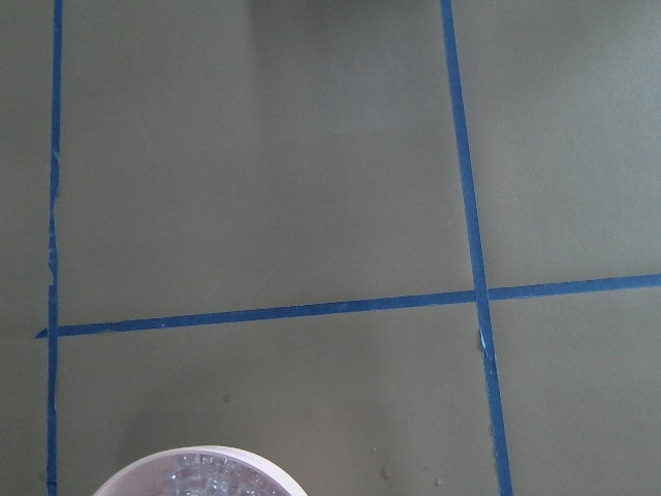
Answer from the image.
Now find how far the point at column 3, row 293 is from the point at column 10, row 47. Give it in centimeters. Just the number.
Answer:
26.7
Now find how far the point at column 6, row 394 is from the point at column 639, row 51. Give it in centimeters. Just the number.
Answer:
66.7
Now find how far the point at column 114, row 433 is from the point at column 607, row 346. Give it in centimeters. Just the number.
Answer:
43.9
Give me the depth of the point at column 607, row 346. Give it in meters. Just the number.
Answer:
0.391
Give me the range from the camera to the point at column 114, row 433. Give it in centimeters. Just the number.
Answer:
43.9
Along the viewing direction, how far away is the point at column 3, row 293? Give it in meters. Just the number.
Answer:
0.474
